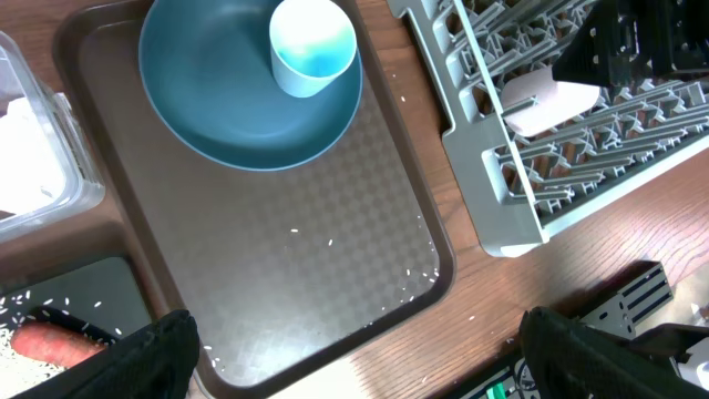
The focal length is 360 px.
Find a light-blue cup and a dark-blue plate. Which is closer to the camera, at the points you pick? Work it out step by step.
Light-blue cup: at (311, 29), depth ≈ 34.0 cm
Dark-blue plate: at (257, 129), depth ≈ 37.7 cm
Depths: 34.0 < 37.7
Answer: light-blue cup
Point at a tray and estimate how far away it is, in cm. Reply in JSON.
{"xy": [299, 254], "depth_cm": 38.3}
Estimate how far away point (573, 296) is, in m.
0.497
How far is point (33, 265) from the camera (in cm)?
31.2
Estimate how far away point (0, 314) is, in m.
0.303
